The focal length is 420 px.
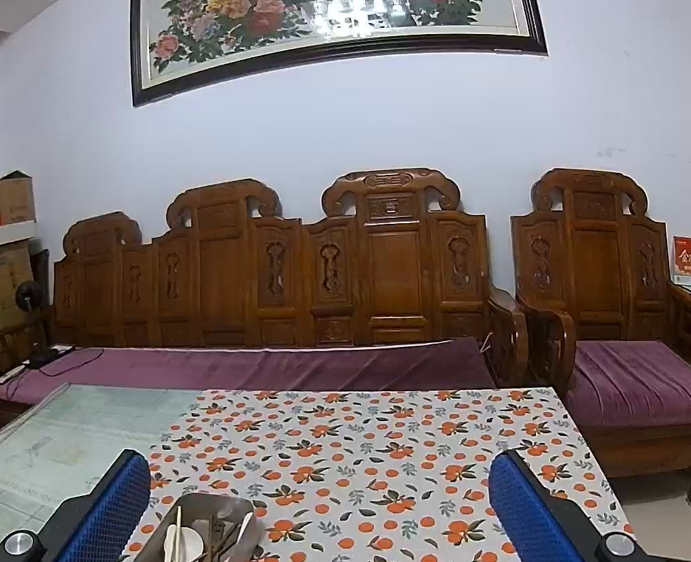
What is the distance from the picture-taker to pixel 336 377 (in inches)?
50.61

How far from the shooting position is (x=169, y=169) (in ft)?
5.706

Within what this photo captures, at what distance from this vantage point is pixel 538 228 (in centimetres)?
147.7

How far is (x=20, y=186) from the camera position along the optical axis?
5.926 feet

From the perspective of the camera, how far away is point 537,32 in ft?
4.446

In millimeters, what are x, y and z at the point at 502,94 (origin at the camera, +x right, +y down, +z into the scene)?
(615, -745, 1455)

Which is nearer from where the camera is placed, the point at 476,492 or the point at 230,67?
the point at 476,492

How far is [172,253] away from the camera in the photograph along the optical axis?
5.727 feet

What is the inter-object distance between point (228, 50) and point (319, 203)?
808mm

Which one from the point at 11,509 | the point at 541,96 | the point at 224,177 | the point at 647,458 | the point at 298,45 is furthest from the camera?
the point at 224,177

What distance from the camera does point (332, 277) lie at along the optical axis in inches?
63.33

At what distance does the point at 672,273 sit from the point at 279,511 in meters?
1.703

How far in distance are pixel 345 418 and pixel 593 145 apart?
1.438 metres

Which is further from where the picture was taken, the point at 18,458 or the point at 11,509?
the point at 18,458

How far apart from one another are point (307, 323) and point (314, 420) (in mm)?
807

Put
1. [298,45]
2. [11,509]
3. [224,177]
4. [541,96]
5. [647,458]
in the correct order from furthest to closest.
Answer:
1. [224,177]
2. [298,45]
3. [541,96]
4. [647,458]
5. [11,509]

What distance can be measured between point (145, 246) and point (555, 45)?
6.555 feet

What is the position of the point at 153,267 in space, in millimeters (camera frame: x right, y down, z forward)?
(-865, -79, 1762)

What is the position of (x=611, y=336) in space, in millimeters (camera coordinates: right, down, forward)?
(1047, 179, 1393)

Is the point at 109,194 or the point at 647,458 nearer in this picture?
the point at 647,458

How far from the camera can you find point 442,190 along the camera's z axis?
5.013 feet

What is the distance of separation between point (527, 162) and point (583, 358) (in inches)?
30.06

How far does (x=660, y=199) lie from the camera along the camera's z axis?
4.505ft
